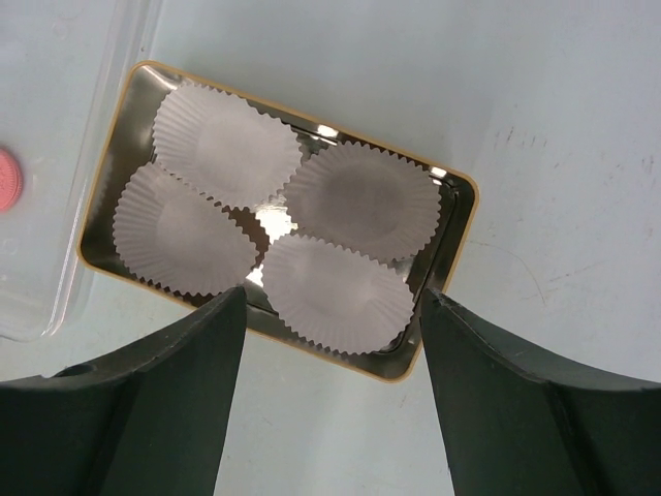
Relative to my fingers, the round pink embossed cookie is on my left.
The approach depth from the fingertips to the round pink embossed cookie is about 12.0 cm.
